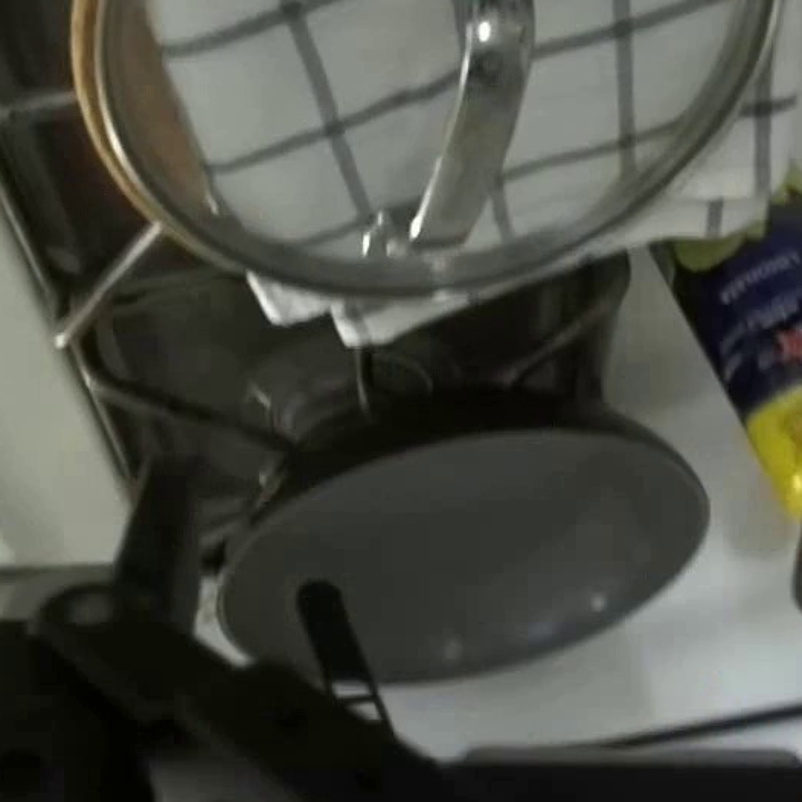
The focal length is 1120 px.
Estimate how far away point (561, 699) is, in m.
0.65
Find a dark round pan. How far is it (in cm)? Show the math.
Location: (497, 514)
Edge pixels: (224, 573), (703, 493)
Size in the image = sqrt((703 - 224)^2 + (573 - 493)^2) = 486 px
Physical size ≈ 19.2 cm
Distance from the camera = focal length * physical size / size in the image = 1120 * 19.2 / 486 = 44.2 cm
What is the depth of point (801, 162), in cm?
41.9
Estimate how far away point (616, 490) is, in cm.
45.0
